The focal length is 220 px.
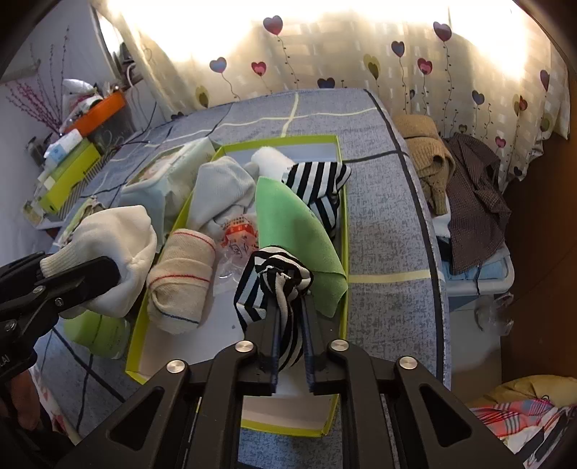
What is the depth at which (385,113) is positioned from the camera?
30.1 cm

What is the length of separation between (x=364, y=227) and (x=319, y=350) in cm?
14.0

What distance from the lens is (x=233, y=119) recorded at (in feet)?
1.335

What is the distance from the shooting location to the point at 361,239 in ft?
0.606

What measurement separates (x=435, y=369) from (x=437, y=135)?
477mm

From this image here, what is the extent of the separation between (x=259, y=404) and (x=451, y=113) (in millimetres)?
817

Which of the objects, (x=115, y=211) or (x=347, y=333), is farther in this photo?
(x=347, y=333)

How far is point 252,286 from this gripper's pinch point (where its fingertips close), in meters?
0.025

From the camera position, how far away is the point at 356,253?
17.9 cm

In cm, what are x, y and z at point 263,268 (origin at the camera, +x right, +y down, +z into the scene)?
(-1.4, 1.4, 12.8)

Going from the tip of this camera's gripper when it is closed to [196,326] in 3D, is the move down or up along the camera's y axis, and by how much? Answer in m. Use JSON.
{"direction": "down", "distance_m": 0.027}

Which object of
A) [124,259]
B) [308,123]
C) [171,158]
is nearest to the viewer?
[124,259]

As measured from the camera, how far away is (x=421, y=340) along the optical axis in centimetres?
12.2

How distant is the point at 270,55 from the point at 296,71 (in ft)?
0.293

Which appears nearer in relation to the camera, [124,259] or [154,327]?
[124,259]

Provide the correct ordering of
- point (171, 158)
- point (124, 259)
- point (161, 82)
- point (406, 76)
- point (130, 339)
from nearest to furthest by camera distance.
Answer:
1. point (124, 259)
2. point (130, 339)
3. point (171, 158)
4. point (406, 76)
5. point (161, 82)

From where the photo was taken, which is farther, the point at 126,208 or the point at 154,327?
the point at 154,327

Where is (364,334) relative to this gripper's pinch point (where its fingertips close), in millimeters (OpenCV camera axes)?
(53, 26, 10)

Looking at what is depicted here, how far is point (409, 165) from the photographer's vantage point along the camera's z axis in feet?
0.707

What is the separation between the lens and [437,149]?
32.4 cm

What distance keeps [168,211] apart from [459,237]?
59.8 cm

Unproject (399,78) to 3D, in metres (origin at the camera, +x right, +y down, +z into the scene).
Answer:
(0.287, -0.430, 0.395)

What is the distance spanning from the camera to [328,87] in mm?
470

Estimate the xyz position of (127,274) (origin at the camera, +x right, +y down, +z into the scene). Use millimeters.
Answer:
(-82, 15, 91)

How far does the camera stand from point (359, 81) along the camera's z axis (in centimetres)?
46.0

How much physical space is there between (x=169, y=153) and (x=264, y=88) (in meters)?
0.432

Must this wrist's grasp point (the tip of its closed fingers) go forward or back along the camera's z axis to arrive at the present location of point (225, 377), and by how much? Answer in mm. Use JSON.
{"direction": "back", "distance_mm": 68}
